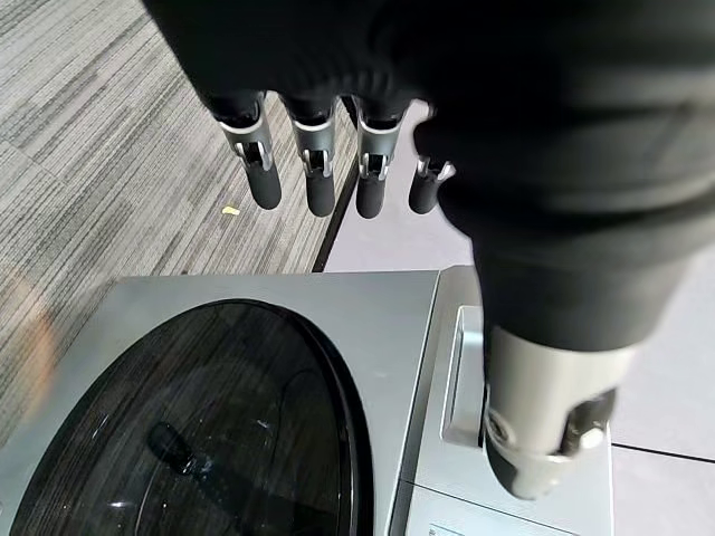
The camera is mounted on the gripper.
[request] please estimate depth for the spot at (295, 318)
Tell me briefly.
[reply] 399 millimetres.
[request] Depth estimate for the spot at (416, 93), please. Tell me briefly.
[reply] Approximately 62 millimetres.
[request] Which one is deeper in the image, the spot at (549, 501) or the spot at (106, 49)? Tell me briefly.
[reply] I'd go with the spot at (106, 49).
[request] What is the depth value of the spot at (419, 193)? Tell me briefly.
[reply] Its depth is about 152 millimetres.
[request] Tell me whether the spot at (415, 504) is closer to the camera than the spot at (237, 362).
[reply] Yes.
[request] Tell me the distance between the spot at (295, 318) and the spot at (237, 362). Tell me briefly.
[reply] I'd say 87 millimetres.
